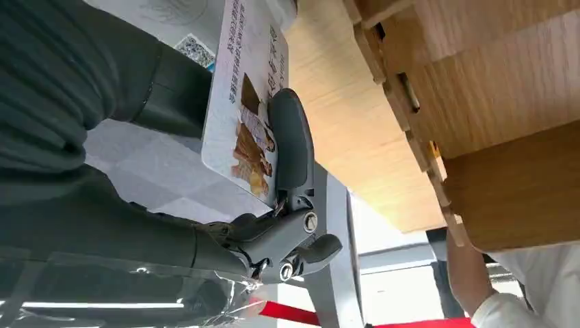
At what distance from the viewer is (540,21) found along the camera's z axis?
12.3 centimetres

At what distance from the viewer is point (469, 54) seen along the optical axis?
0.15 meters

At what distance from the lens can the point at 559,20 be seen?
132 mm

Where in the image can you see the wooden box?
(492, 102)

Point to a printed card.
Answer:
[245, 102]
